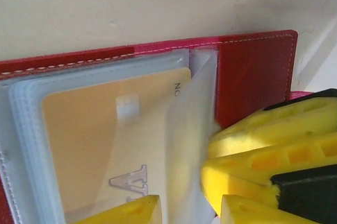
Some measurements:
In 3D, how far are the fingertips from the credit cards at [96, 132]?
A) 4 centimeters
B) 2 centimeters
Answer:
A) 4 centimeters
